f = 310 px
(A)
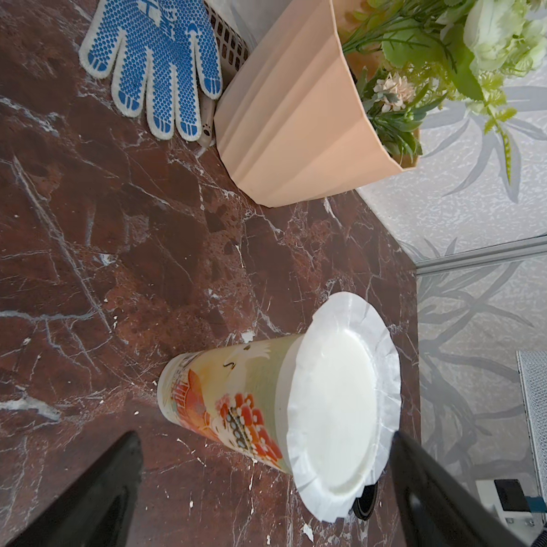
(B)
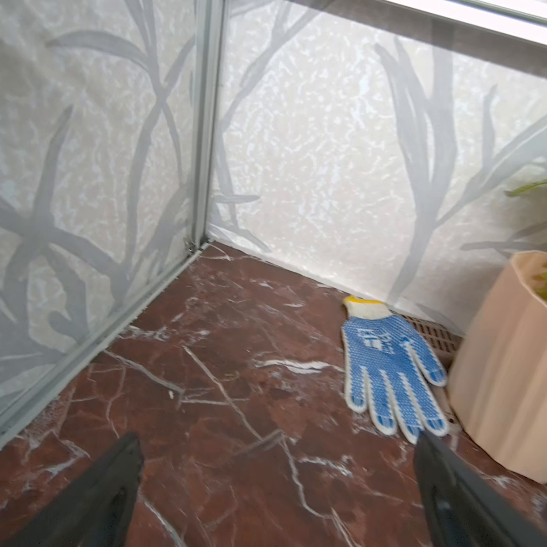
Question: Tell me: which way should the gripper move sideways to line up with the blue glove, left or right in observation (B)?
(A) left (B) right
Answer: (B)

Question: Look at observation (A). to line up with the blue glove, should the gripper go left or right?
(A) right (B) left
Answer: (B)

